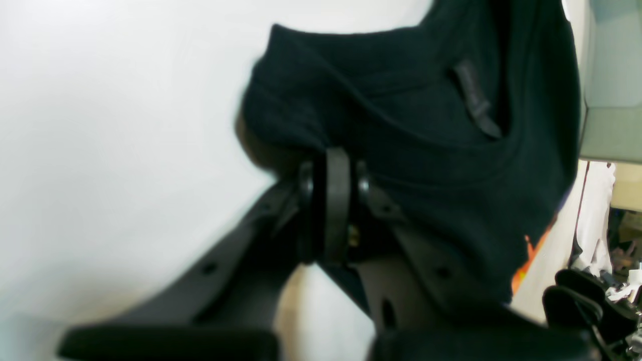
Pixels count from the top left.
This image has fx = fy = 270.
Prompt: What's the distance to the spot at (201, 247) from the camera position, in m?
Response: ~0.111 meters

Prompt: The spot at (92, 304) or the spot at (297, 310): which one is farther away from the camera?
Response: the spot at (297, 310)

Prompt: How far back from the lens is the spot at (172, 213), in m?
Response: ~0.103 meters

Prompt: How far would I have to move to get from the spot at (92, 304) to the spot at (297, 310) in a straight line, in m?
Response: ~0.086 meters

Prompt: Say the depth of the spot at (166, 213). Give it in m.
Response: ~0.102 meters

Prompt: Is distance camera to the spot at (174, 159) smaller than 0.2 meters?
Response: yes

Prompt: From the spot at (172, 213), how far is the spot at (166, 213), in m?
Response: ~0.002 meters

